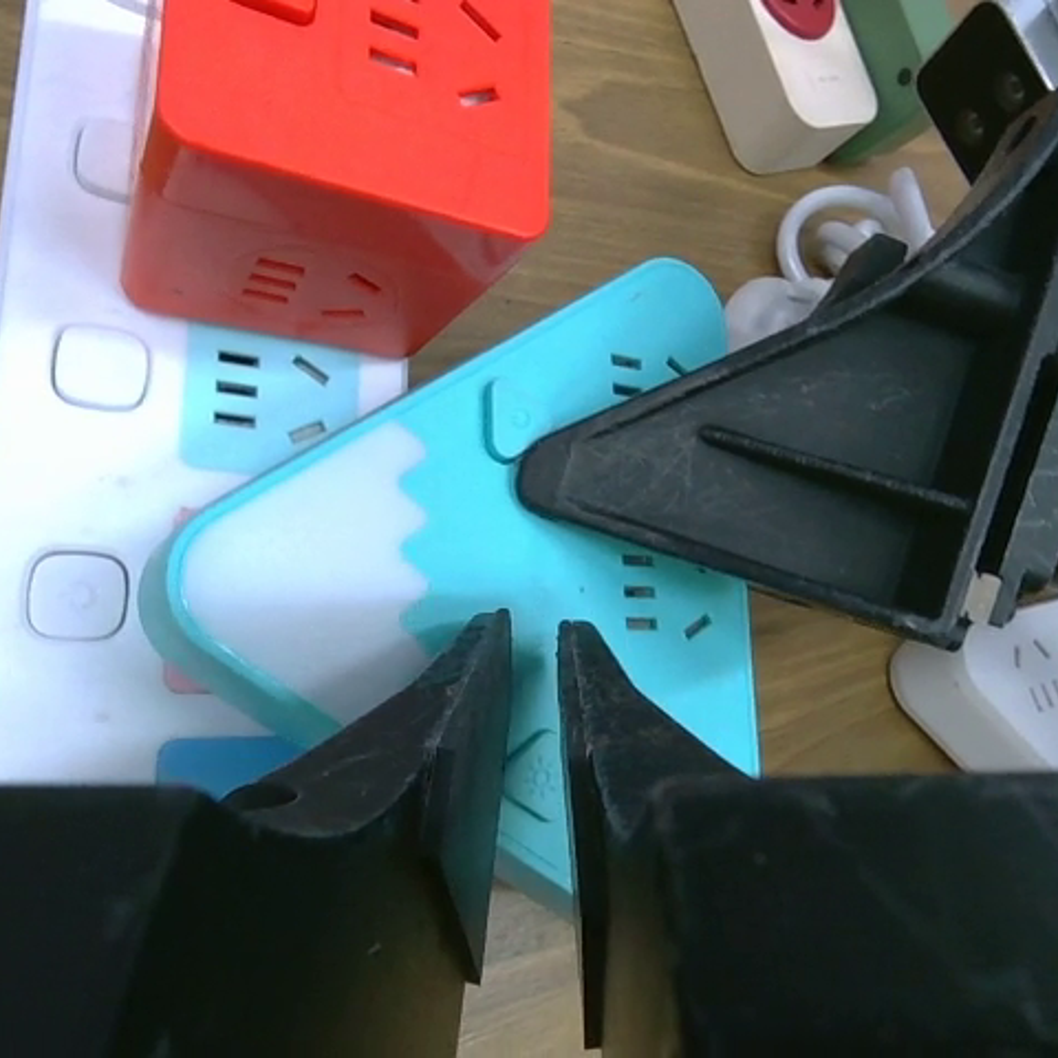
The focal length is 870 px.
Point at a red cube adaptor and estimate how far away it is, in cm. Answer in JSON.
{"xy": [344, 153], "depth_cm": 12.9}
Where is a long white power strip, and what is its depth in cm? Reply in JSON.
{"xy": [120, 417], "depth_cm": 15.8}
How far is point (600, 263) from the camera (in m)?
0.257
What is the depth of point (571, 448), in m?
0.162
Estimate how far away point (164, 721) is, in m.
0.156
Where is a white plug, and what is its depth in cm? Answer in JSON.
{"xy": [790, 89], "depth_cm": 27.1}
